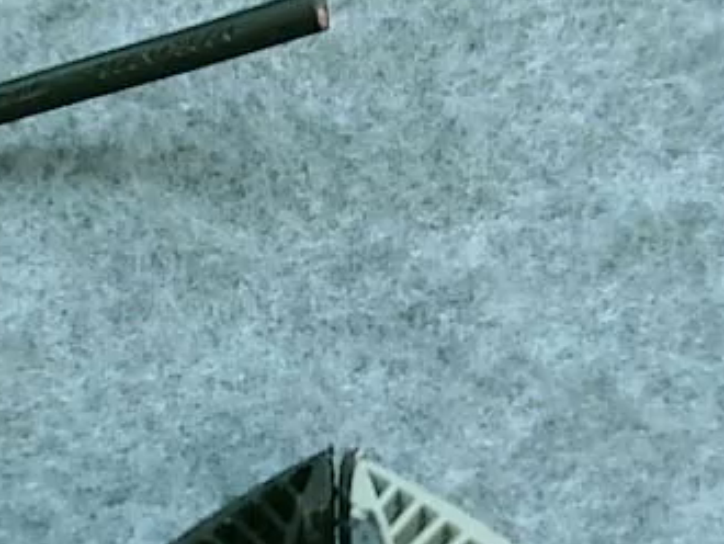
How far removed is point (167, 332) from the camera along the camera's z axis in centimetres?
15.4

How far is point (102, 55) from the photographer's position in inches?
5.70

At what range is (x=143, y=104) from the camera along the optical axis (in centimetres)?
15.8

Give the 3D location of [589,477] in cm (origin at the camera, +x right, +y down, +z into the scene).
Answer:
(3.5, 3.1, 14.8)

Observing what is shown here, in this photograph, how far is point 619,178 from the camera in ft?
0.51

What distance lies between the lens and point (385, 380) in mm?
152

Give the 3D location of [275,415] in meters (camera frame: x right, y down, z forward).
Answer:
(-0.013, 0.022, 0.151)

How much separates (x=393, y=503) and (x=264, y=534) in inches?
0.67

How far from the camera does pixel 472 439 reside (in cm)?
15.0

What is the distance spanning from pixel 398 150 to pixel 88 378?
60mm

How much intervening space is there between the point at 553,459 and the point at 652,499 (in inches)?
0.62

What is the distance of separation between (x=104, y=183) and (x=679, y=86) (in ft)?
0.30

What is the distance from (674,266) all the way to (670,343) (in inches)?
0.47

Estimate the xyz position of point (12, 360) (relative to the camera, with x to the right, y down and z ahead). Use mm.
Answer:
(-55, 14, 157)

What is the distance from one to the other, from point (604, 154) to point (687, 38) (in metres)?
0.02

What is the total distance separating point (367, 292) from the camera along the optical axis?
0.15 meters

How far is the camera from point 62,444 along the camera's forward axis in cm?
15.4

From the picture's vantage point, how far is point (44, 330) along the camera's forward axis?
0.517 ft
